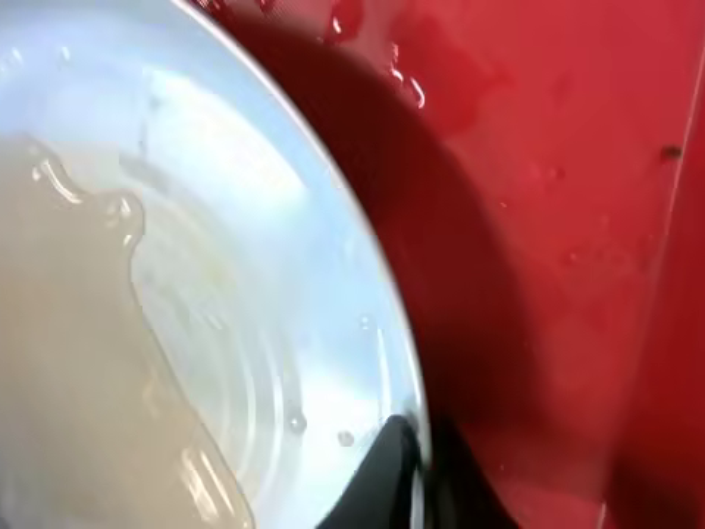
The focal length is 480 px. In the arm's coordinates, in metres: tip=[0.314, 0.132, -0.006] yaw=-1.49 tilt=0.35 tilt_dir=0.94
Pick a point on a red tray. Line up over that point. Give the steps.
Red tray: at (589, 146)
Going straight down, the gripper lands at: (424, 428)
Gap right in the picture ≈ 0.028 m
Gap up in the picture ≈ 0.056 m
Picture right, in the arm's axes = (cos(yaw), sin(yaw)) = (cos(-1.49), sin(-1.49)) = (0.081, -0.997)
Picture up, in the arm's axes = (-sin(yaw), cos(yaw)) = (0.997, 0.081)
Move = gap right × picture right + gap up × picture up = 0.028 × (0.081, -0.997) + 0.056 × (0.997, 0.081) = (0.058, -0.023) m
New position = tip + move = (0.314, 0.132) + (0.058, -0.023) = (0.372, 0.109) m
Length of the move = √(0.058² + (-0.023)²) = 0.062 m
Already lined up (within 0.02 m)? 0.062 ≥ 0.02, so no
